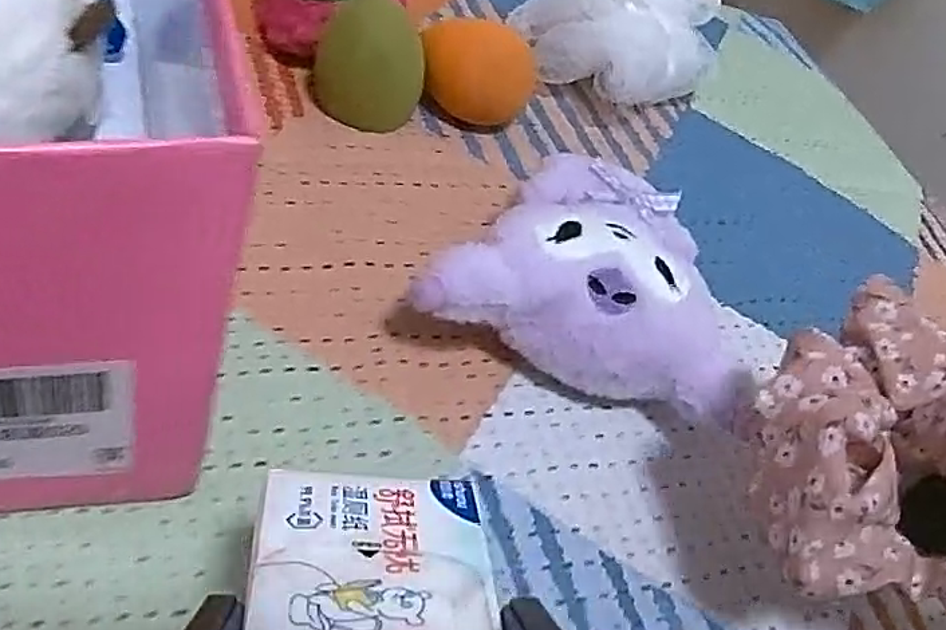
The horizontal direction the green pear-shaped sponge must move in the image to reach the scrunchie is right.
direction to move the scrunchie to reach the purple plush toy, left or right: left
Camera depth of the scrunchie relative to the orange ball: closer.
If the orange ball were picked up and set down at the scrunchie, it would have traveled across the image to the right.
In image terms, the vertical direction the orange ball must move to reach the purple plush toy is down.
the depth move for the scrunchie to reach the green pear-shaped sponge, relative to the camera, is farther
